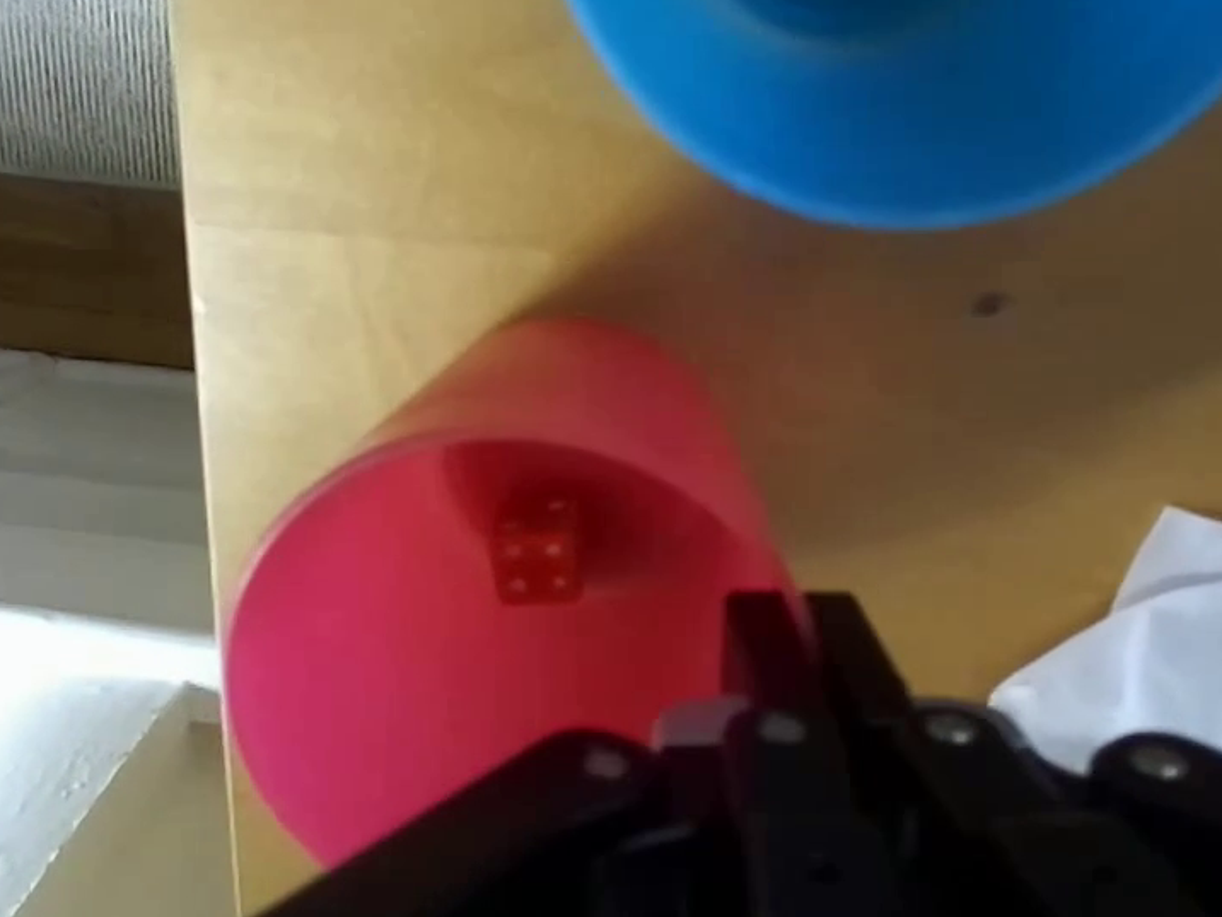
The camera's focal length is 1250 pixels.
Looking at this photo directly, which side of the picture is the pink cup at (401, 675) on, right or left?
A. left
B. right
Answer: A
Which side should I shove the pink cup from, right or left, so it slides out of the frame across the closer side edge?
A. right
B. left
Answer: A
